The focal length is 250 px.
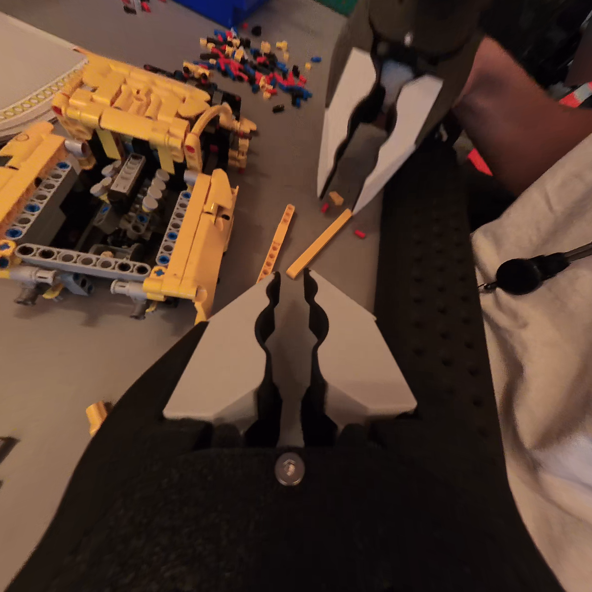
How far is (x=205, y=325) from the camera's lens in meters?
0.093

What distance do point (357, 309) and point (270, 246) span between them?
0.408 ft

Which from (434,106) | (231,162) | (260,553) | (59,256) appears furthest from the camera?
(231,162)

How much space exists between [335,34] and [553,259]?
53.3 centimetres

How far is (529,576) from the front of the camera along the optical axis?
3.9 centimetres

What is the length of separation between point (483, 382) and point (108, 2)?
1.832 feet

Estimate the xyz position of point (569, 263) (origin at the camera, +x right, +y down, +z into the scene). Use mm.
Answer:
(207, -25, 188)

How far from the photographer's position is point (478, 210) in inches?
14.22

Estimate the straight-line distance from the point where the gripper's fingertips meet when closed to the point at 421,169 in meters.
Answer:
0.243

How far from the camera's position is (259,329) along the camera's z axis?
0.094 metres

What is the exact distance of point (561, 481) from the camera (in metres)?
0.154

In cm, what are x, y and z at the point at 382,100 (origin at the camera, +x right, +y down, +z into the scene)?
(7.5, -17.1, 21.7)

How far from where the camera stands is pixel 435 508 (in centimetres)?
4.5

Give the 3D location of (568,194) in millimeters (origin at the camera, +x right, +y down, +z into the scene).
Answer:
(237, -88, 216)

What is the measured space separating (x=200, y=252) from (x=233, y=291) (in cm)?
5.2

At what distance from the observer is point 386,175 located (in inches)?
7.83

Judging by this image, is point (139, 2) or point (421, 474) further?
point (139, 2)

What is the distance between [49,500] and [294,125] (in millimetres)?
361

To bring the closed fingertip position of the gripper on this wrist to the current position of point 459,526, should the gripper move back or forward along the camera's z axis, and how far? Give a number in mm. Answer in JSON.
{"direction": "back", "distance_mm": 110}

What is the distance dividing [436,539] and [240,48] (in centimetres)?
46.2

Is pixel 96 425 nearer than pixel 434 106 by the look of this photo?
Yes

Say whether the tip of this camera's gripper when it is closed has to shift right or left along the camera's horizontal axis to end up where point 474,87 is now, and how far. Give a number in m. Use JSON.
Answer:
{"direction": "right", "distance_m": 0.182}

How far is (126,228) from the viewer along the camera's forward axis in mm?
154

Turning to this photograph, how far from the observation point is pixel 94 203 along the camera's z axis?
0.164 metres

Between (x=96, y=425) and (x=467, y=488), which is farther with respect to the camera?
(x=96, y=425)

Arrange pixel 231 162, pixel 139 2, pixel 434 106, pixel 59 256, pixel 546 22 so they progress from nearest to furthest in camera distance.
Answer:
pixel 59 256 < pixel 434 106 < pixel 231 162 < pixel 139 2 < pixel 546 22

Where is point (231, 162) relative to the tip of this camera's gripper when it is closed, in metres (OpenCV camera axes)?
(-0.058, -0.105, 0.071)
